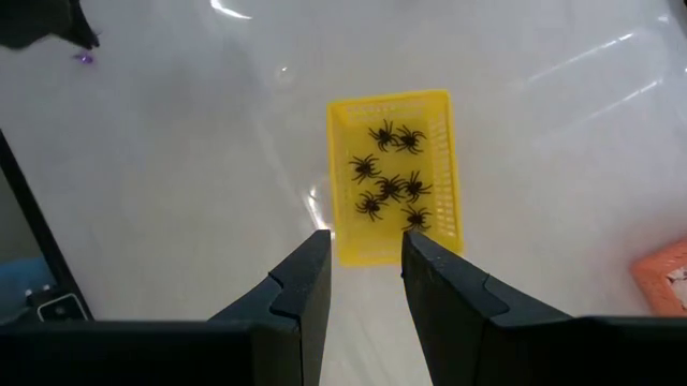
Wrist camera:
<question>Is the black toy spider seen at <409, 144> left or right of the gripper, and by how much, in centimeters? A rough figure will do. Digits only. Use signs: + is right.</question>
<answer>+6</answer>
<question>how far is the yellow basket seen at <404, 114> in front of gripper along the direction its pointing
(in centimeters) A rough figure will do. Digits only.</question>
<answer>26</answer>
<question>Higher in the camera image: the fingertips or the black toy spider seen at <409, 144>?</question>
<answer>The black toy spider seen at <409, 144></answer>
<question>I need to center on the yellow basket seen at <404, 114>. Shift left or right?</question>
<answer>right</answer>
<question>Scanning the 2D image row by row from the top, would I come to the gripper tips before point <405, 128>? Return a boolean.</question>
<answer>False</answer>
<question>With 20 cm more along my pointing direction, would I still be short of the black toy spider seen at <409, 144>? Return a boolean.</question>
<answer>True</answer>
